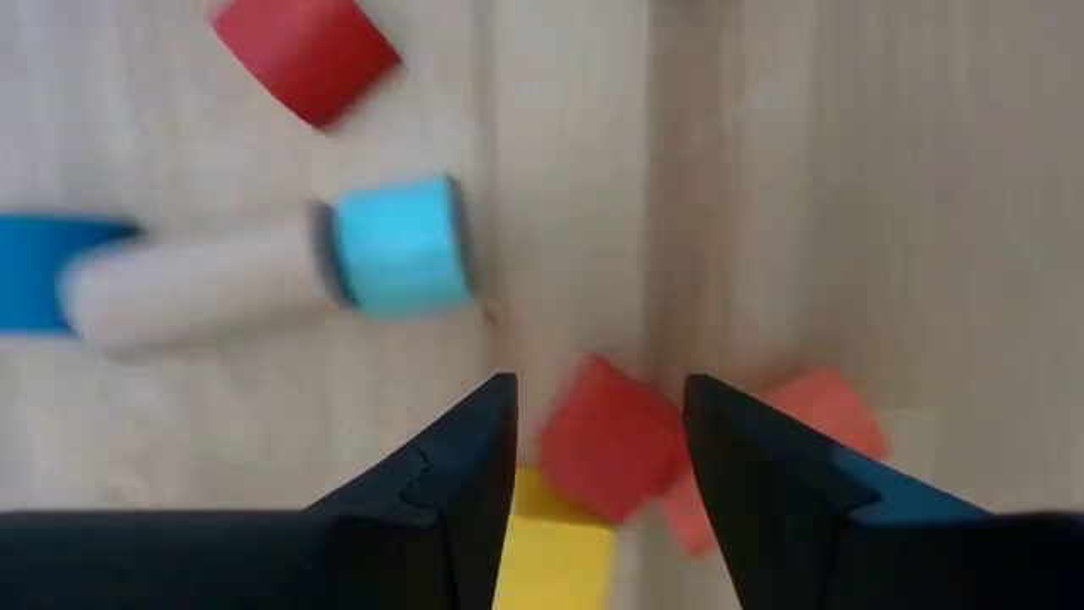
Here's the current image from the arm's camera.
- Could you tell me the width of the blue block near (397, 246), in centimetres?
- 3.2 centimetres
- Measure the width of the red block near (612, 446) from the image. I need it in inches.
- 1.3 inches
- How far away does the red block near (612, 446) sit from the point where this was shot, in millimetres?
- 136 millimetres
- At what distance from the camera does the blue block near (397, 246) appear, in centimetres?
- 13.8 centimetres
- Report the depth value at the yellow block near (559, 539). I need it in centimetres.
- 13.8 centimetres
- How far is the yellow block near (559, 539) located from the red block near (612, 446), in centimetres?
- 2.7 centimetres
